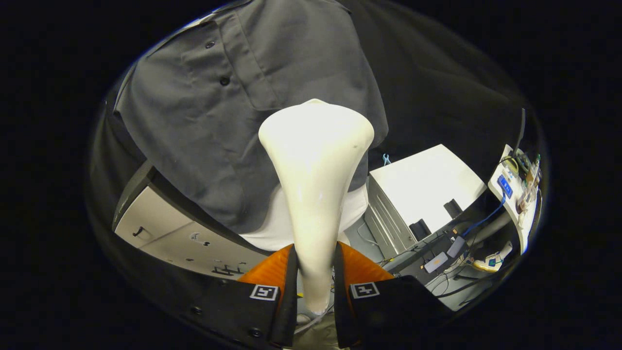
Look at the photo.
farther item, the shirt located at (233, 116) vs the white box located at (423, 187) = white box
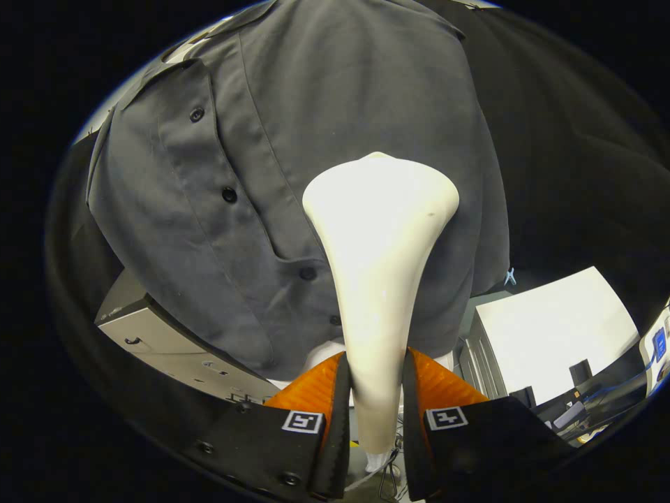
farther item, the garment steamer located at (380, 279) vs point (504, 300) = point (504, 300)
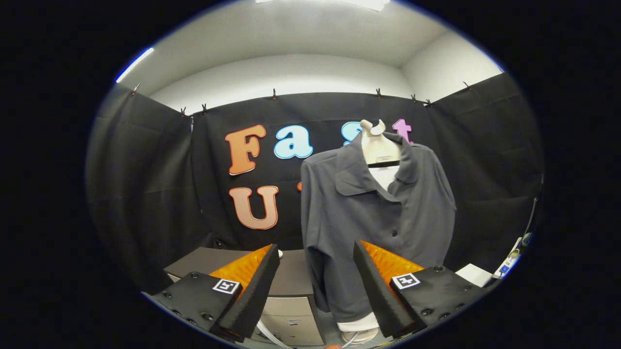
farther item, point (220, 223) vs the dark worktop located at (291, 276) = point (220, 223)
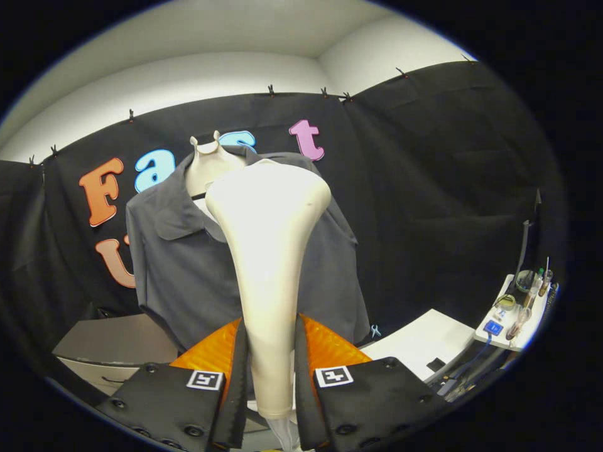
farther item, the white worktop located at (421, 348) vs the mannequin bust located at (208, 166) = white worktop
